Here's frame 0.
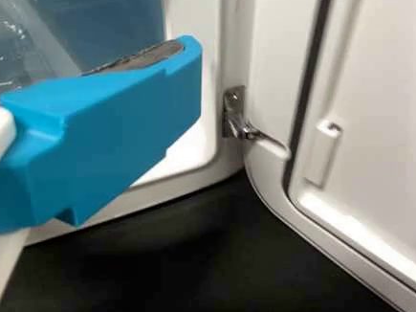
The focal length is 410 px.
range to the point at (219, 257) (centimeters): 23.5
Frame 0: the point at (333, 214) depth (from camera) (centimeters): 20.8
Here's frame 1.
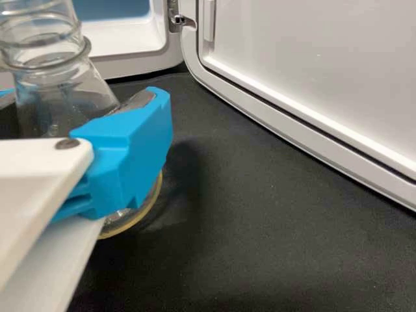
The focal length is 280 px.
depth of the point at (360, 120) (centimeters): 18.1
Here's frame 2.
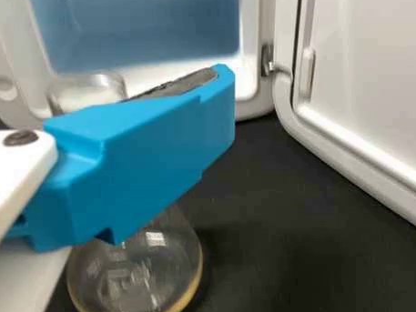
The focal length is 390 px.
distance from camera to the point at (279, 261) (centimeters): 26.2
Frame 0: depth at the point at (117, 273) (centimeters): 22.9
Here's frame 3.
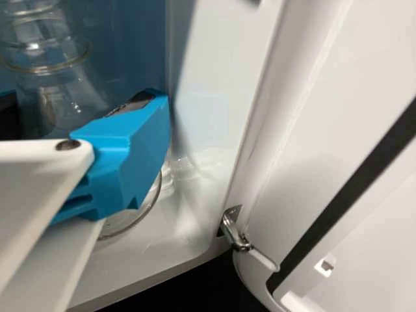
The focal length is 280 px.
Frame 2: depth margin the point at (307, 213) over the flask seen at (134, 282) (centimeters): 6.2
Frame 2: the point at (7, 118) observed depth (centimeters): 37.1
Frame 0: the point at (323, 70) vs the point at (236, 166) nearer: point at (323, 70)
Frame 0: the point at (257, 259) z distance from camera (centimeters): 23.5
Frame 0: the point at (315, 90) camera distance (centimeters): 16.8
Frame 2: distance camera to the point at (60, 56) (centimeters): 44.2
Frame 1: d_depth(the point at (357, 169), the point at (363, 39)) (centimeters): 3.7
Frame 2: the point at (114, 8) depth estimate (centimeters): 51.0
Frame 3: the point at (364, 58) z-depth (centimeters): 7.7
